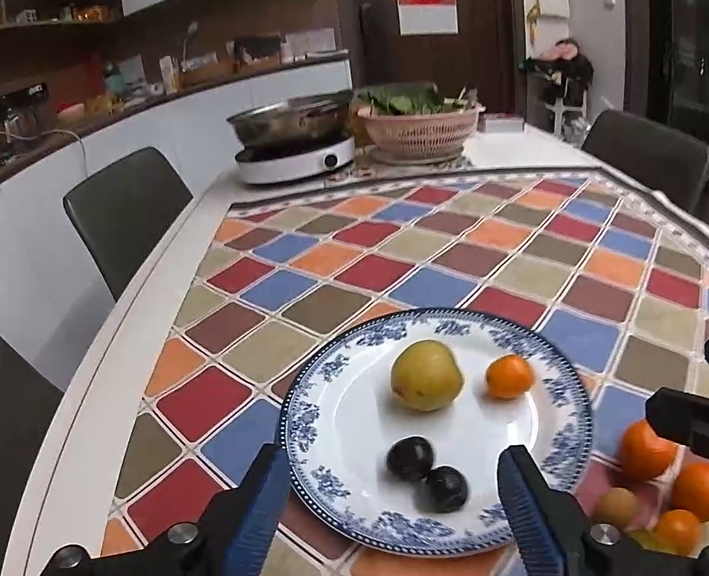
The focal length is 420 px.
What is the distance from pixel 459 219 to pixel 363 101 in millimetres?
461

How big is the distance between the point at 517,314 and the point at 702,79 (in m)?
1.752

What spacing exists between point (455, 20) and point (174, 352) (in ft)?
7.922

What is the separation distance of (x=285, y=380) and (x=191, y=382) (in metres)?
0.093

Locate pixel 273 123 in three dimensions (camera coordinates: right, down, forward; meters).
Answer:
(-0.159, -0.318, 0.755)

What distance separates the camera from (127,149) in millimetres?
1374

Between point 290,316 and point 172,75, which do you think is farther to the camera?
point 172,75

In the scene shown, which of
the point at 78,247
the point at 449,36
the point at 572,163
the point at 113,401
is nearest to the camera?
the point at 113,401

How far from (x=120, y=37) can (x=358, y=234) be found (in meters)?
2.191

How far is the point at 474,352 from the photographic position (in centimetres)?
32.6

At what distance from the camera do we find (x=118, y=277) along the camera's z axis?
0.745 metres

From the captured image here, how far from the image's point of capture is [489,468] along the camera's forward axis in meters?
0.235

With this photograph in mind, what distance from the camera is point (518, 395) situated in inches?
10.71

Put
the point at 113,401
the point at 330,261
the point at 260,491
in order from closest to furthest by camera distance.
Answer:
the point at 260,491, the point at 113,401, the point at 330,261

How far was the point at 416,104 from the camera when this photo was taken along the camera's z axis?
2.891 feet

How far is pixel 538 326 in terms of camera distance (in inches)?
13.73

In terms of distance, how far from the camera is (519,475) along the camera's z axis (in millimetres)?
88

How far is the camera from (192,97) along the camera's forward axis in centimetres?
174.1

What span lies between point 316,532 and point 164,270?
1.536 ft

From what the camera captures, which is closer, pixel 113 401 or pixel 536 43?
pixel 113 401

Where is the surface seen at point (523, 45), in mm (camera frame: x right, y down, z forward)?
(891, -1404, 1939)

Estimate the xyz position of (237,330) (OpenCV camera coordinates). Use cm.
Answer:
(-11.9, 4.0, 41.3)

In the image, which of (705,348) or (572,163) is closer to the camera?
(705,348)
